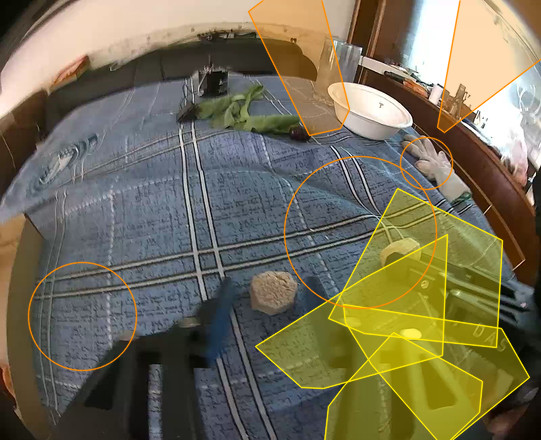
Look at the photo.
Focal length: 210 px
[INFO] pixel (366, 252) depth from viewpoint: 0.152 m
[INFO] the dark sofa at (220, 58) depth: 0.826 m
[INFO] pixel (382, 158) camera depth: 0.251 m
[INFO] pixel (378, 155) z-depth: 0.253 m
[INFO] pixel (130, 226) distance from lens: 0.139 m
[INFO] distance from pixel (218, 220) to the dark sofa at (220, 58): 1.156 m
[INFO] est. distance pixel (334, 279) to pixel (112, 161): 0.259 m
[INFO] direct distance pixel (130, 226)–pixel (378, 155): 0.305 m
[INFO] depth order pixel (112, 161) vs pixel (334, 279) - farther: pixel (112, 161)
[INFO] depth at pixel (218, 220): 0.153 m
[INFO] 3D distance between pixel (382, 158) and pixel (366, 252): 0.174 m
